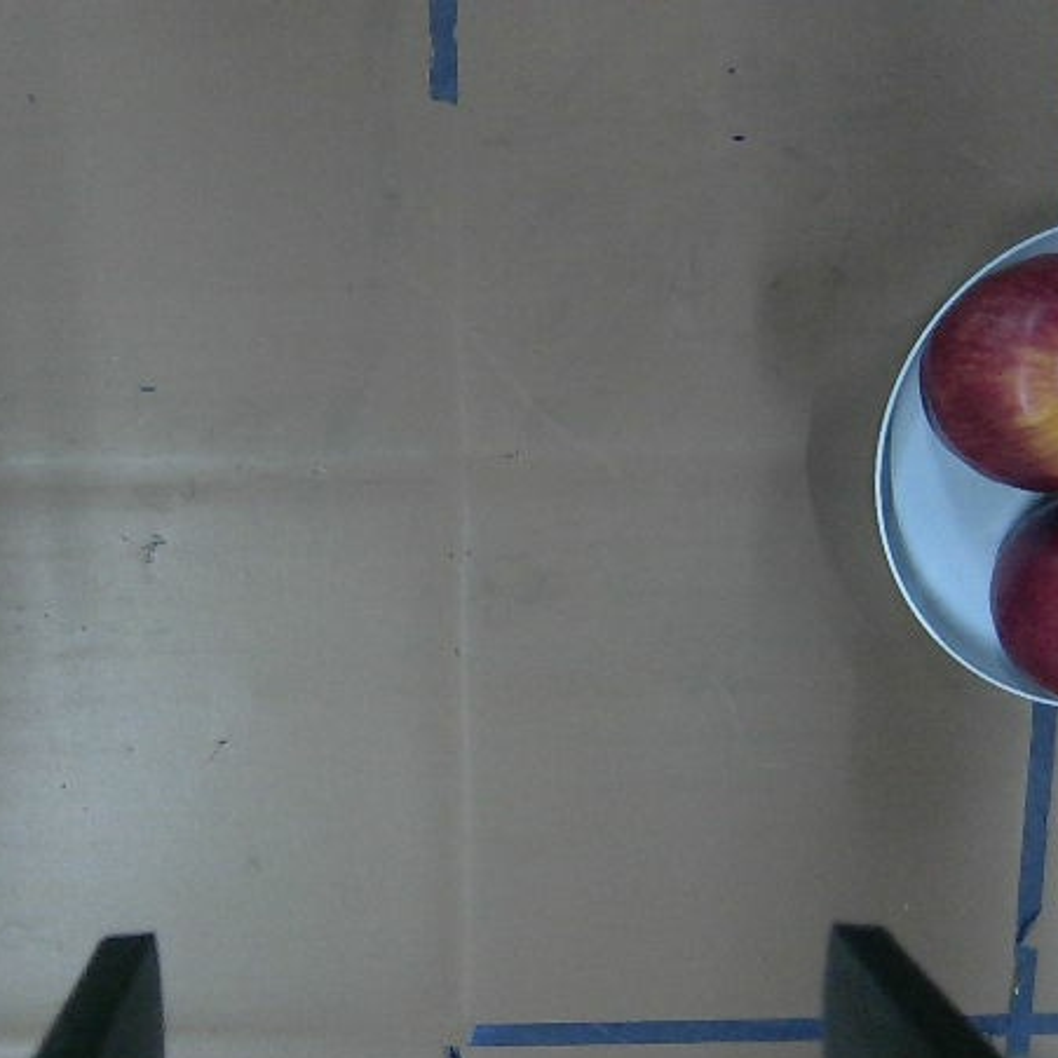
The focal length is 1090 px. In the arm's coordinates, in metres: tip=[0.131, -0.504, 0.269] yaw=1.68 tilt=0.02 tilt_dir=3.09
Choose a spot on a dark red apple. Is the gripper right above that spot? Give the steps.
Dark red apple: pixel (1040, 353)
Where the gripper would land: (440, 658)
Offset right in the picture: about 0.188 m
Offset up in the picture: about 0.106 m
Picture right, in the arm's axes = (cos(yaw), sin(yaw)) = (cos(1.68), sin(1.68)) = (-0.109, 0.994)
Picture up, in the arm's axes = (-sin(yaw), cos(yaw)) = (-0.994, -0.109)
Move = offset right * picture right + offset up * picture up = 0.188 * (-0.109, 0.994) + 0.106 * (-0.994, -0.109) = (-0.126, 0.175) m
Target = tip + move = (0.131, -0.504) + (-0.126, 0.175) = (0.005, -0.329) m
Length of the move = sqrt((-0.126)^2 + 0.175^2) = 0.216 m
Lined up (within 0.02 m)? 0.216 >= 0.02, so no
